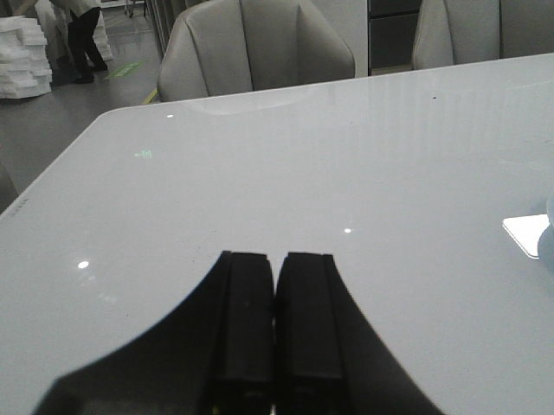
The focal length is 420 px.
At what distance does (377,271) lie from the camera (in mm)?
359

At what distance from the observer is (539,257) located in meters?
0.35

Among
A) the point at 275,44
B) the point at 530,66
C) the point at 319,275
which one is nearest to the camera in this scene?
the point at 319,275

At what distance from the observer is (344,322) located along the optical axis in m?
0.08

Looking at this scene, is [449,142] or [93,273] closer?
[93,273]

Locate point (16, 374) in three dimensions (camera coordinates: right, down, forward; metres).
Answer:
(-0.190, 0.136, 0.310)

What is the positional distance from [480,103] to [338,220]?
0.38 meters

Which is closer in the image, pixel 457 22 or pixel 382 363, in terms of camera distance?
pixel 382 363

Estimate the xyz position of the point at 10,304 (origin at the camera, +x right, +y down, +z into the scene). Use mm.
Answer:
(-237, 104, 380)

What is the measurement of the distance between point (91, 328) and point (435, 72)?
0.76 m

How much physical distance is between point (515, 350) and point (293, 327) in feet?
0.85

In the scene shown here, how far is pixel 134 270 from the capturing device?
401 millimetres

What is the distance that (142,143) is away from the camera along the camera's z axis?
0.69 metres

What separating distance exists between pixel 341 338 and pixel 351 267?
0.968 feet

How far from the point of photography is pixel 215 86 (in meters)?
1.10

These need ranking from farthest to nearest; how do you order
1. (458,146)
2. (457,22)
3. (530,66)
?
(457,22), (530,66), (458,146)

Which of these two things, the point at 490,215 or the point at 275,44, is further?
the point at 275,44

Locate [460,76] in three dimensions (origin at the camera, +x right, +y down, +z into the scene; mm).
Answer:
(339, -208, 796)

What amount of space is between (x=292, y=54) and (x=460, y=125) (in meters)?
0.60

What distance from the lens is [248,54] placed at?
1131mm

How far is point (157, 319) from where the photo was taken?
13.34 inches

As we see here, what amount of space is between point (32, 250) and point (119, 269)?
0.12 meters

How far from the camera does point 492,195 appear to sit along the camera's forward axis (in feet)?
1.43
